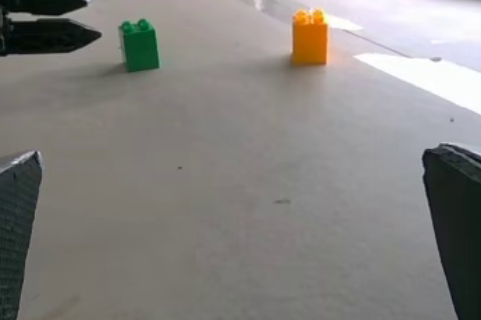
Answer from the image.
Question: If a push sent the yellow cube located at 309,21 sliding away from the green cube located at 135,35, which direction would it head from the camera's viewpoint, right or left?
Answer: right

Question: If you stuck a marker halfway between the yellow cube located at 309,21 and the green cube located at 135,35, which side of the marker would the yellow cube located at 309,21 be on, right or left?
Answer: right

